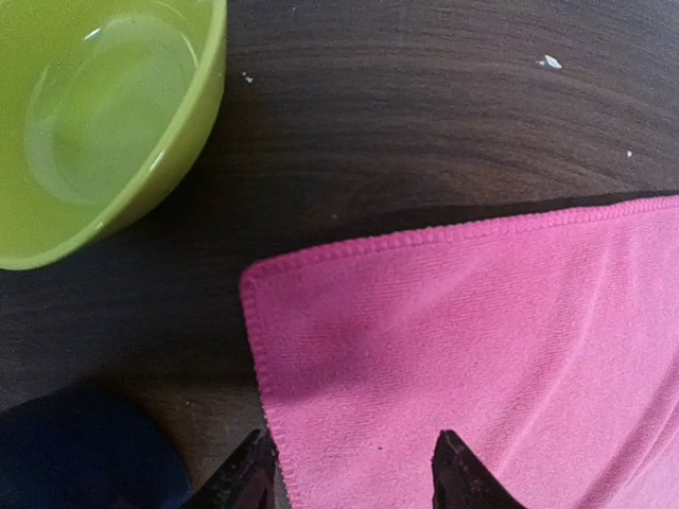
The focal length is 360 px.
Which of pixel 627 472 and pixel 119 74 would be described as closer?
pixel 119 74

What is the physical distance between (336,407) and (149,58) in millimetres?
148

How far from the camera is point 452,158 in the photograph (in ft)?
0.394

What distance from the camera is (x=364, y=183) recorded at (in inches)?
4.69

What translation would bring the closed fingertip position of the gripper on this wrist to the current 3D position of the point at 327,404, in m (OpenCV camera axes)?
(-0.009, -0.003, 0.028)

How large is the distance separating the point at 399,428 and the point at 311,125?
0.114 m

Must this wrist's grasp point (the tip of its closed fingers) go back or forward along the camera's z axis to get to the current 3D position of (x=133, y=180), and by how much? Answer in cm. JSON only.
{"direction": "back", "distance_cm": 2.7}

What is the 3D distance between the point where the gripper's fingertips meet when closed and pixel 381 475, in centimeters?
4.2

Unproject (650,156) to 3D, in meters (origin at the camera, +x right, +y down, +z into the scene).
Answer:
(0.146, -0.053, 0.124)

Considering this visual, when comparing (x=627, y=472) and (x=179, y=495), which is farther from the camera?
(x=627, y=472)

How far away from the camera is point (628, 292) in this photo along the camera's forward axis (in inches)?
4.90

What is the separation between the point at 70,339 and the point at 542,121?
214 mm

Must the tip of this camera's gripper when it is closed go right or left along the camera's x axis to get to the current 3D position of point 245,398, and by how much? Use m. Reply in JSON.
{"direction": "left", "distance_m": 0.038}

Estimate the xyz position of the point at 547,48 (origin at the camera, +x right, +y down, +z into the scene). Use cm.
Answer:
(8.8, -9.6, 12.0)

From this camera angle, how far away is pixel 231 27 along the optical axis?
0.115m

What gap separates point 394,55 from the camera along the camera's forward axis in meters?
0.118

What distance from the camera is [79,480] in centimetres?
7.0

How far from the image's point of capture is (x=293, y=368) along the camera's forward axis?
118 mm

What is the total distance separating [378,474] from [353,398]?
0.114 ft

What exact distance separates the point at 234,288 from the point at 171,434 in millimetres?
67

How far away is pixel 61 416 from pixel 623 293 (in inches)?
8.82

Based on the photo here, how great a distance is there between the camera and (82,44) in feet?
0.312

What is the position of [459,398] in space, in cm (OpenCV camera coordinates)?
(4.2, 5.0, 12.3)

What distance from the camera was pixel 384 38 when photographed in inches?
4.62
